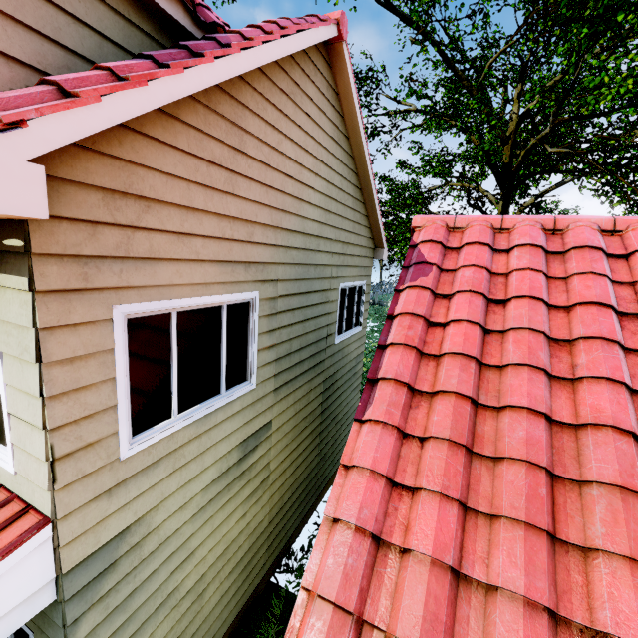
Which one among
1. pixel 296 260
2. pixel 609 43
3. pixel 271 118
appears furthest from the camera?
pixel 609 43

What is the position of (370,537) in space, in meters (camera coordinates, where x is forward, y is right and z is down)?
(2.39, 0.38, 1.64)

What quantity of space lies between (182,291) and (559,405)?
141 inches

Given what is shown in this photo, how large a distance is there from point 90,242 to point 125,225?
0.32 metres

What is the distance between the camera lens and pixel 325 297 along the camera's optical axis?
646cm

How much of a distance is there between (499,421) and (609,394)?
850 mm

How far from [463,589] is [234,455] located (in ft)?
10.2

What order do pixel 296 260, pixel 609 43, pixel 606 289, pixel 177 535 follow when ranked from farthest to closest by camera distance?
pixel 609 43 > pixel 296 260 > pixel 177 535 > pixel 606 289

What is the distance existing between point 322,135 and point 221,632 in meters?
7.92

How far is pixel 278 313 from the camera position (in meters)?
4.94

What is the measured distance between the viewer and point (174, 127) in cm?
287

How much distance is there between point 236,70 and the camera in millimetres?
3082

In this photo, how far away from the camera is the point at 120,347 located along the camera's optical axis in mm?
2691

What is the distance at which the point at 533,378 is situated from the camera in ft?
9.14

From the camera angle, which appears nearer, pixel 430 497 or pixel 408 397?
pixel 430 497

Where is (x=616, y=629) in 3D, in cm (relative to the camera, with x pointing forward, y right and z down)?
(181, 169, 176)

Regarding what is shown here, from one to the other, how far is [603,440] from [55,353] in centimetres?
406

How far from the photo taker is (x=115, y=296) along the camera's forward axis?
2.61 m

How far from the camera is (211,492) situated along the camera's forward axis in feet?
13.3

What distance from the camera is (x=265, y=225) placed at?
432 cm

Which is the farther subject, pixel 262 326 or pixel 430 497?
pixel 262 326

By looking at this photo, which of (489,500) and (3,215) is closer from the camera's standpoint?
(3,215)

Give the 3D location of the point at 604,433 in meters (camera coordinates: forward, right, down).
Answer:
(2.42, 2.16, 0.86)
